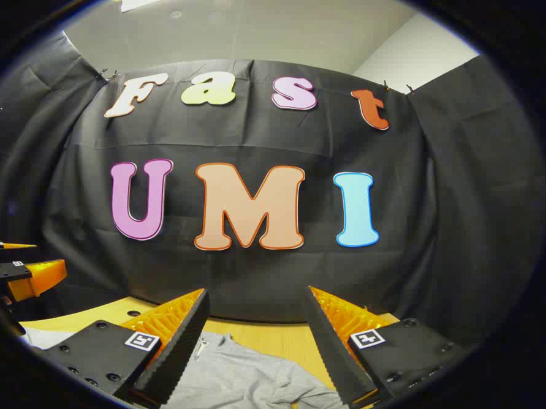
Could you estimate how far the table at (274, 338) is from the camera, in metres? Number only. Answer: 0.485
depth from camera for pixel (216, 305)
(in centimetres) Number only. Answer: 58.5
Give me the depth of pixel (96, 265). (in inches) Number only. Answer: 20.1
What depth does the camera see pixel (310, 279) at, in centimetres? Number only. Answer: 60.1
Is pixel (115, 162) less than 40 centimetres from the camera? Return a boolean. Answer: false
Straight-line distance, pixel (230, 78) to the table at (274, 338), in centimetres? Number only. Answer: 117.9
